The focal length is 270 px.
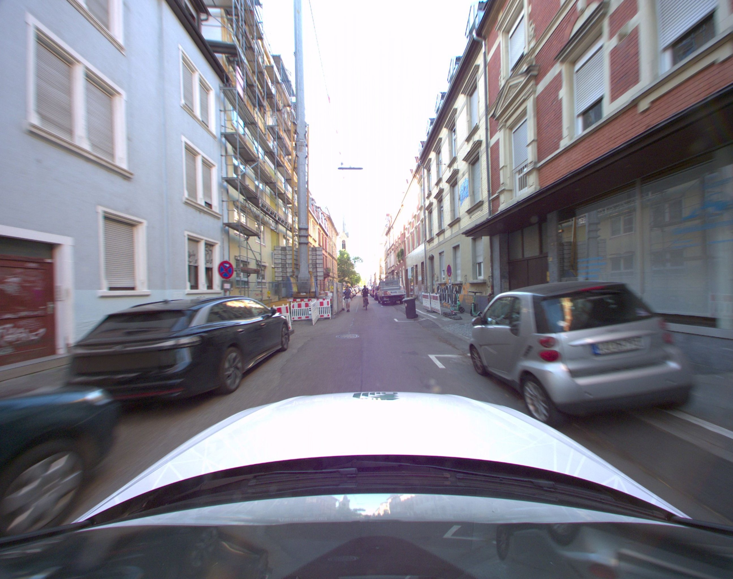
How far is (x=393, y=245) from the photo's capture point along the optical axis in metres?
48.7

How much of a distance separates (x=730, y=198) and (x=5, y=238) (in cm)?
1258

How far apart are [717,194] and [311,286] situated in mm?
15773

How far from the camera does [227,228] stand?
42.5ft

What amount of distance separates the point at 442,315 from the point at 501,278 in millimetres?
3686

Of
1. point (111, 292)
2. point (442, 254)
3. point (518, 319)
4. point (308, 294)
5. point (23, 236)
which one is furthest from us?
point (442, 254)

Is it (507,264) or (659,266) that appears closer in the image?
(659,266)

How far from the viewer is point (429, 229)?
22.5 m

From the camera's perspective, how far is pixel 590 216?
7.08m

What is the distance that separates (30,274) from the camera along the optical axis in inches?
222

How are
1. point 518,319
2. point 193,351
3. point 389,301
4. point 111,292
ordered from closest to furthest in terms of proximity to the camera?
point 518,319
point 193,351
point 111,292
point 389,301

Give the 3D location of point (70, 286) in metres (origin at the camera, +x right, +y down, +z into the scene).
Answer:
(-6.75, -0.03, 6.15)

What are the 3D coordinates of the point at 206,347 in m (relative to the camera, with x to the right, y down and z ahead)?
(-2.31, 0.82, 3.83)

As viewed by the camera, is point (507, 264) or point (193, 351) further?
point (507, 264)

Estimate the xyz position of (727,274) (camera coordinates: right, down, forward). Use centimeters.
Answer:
(549, -21, 423)

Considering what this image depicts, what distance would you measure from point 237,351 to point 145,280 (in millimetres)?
6003

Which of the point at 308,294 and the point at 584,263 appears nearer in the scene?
the point at 584,263

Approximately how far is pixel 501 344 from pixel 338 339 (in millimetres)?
5352

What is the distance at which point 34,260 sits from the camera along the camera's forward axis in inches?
224

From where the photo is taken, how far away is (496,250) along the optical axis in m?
11.1

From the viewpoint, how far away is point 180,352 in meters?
3.58

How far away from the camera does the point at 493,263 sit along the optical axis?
11.4 m

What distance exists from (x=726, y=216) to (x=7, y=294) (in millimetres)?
12504
